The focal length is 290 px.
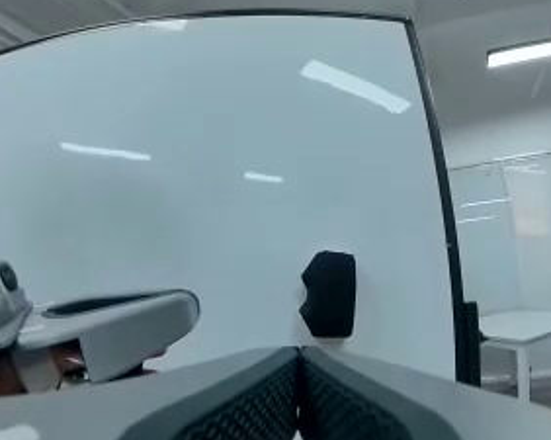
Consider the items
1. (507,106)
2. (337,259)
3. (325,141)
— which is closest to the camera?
(337,259)

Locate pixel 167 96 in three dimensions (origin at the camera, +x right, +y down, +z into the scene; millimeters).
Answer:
(-201, -222, 498)

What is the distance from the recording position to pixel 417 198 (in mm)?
442

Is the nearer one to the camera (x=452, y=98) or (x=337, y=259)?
(x=337, y=259)

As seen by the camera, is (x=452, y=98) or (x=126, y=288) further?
(x=452, y=98)

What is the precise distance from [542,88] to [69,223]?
4698mm

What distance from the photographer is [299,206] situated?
1.459 ft

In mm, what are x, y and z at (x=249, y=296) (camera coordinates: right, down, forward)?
(-38, 109, 416)

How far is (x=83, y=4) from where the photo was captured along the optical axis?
7.347 ft

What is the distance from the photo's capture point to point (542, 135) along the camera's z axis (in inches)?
105.51

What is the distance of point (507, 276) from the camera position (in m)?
2.70

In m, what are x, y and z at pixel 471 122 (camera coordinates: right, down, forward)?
(2.511, -1.243, 3.159)

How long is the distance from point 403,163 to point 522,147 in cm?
371.9

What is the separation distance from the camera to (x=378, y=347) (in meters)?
0.39

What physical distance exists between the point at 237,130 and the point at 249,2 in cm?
300.0

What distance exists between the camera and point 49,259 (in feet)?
1.43

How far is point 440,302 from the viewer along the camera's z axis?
0.40 m

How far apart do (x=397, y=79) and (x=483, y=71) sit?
363.2 cm

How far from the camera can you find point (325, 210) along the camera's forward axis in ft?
1.45

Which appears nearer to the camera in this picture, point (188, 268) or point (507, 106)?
point (188, 268)

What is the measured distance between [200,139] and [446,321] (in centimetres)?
49.2

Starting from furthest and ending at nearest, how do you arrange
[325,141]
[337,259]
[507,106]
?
[507,106] > [325,141] > [337,259]

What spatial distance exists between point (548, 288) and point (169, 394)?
3915mm
